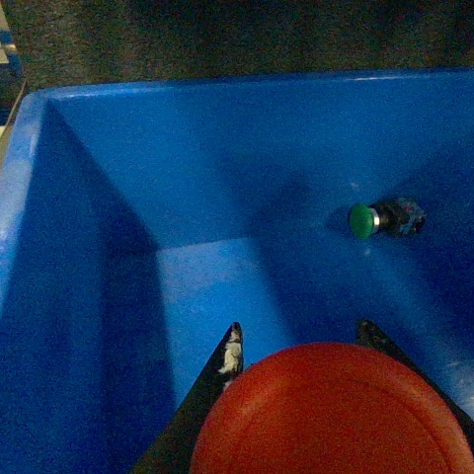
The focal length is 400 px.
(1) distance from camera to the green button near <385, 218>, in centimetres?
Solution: It's 41.8 centimetres away.
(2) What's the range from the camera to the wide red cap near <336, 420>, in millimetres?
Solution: Its depth is about 61 millimetres.
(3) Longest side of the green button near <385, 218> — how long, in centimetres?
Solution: About 8.1 centimetres, I think.
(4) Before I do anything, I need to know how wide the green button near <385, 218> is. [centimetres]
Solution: About 3.7 centimetres across.
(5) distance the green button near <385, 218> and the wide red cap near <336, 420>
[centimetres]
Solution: That's roughly 37.9 centimetres.
